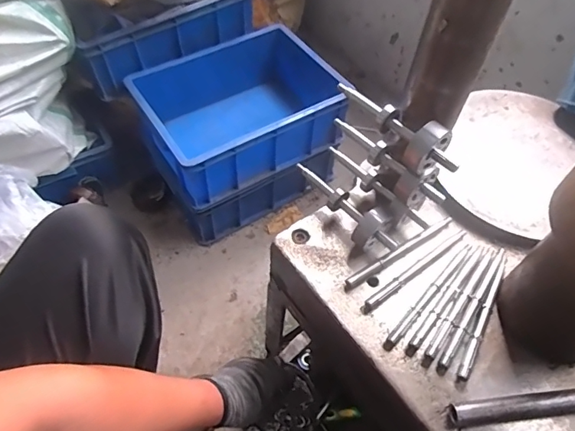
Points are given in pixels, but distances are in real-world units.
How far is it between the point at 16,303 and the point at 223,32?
2.453ft

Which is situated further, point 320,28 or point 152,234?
point 320,28

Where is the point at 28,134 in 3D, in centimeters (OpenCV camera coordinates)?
(-49.3, -15.3, 86.7)

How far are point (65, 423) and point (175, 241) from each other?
0.67 meters

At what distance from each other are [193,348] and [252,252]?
0.25 metres

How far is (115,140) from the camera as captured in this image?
109.4 centimetres

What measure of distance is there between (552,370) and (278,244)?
1.068 feet

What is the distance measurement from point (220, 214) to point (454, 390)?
25.89 inches

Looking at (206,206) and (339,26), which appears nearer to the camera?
(206,206)

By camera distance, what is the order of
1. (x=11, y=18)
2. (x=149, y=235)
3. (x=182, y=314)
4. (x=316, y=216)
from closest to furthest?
(x=316, y=216), (x=11, y=18), (x=182, y=314), (x=149, y=235)

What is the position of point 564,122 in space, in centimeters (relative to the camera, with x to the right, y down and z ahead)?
(40.5, -13.6, 66.5)

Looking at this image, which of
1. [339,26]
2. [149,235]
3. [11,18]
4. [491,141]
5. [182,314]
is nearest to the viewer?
[491,141]

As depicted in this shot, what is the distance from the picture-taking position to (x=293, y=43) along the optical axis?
1.08 m

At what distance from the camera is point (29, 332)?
0.47 metres

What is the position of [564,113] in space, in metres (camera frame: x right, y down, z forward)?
(0.408, -0.150, 0.672)

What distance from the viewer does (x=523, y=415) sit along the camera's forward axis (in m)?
0.45

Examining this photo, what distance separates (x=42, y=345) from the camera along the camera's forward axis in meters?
0.46

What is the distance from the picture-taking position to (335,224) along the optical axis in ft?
1.89

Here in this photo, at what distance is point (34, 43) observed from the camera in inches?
31.35

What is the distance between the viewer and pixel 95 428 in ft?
1.35

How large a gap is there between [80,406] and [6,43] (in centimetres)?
66.4

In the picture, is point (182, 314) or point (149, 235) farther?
point (149, 235)

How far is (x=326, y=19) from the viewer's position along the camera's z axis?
4.577 feet
